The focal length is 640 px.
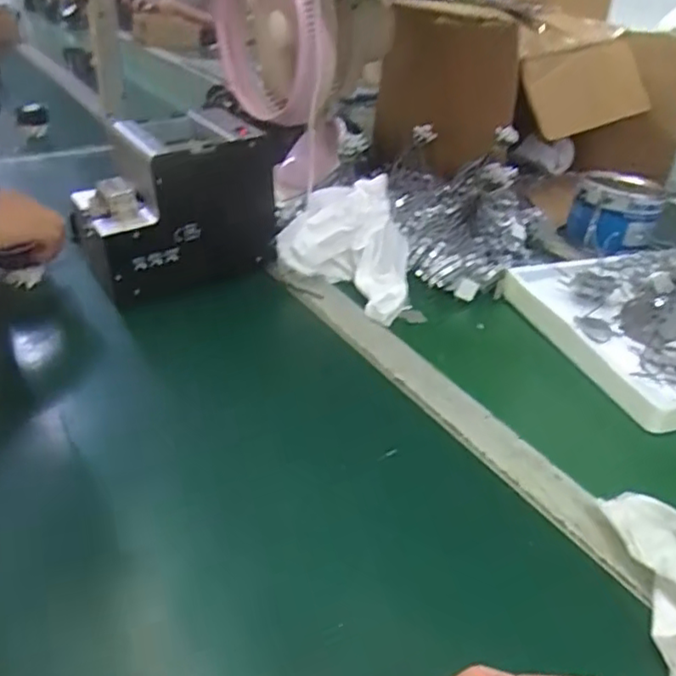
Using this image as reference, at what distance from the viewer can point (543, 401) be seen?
0.673 m

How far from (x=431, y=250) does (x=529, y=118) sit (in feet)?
1.133

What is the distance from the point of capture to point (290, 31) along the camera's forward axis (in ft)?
2.680

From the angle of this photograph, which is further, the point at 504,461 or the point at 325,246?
the point at 325,246

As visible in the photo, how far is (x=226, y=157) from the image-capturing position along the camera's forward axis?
2.109 ft

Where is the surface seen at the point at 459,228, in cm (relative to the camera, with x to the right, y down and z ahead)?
(14.2, -12.7, 74.7)

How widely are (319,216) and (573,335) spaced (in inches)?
11.20

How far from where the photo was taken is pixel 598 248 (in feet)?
2.631

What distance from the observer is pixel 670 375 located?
56.0cm

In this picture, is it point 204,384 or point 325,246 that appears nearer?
point 204,384

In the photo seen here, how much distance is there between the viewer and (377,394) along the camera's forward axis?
54.0cm

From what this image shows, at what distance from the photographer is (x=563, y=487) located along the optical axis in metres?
0.453

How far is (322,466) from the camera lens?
566 mm

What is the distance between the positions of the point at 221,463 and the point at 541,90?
0.671m

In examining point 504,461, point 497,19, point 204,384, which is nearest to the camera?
point 504,461

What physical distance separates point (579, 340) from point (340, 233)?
259mm

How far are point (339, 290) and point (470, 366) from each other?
0.165 metres

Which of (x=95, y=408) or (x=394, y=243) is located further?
(x=394, y=243)

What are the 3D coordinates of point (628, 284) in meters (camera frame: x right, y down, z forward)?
(0.314, -0.058, 0.695)

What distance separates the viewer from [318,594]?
581 mm

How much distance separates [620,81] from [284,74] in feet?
1.625

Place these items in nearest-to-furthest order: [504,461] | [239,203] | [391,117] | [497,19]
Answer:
[504,461], [239,203], [497,19], [391,117]

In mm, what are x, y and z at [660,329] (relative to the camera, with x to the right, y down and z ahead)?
(302, -8, 601)
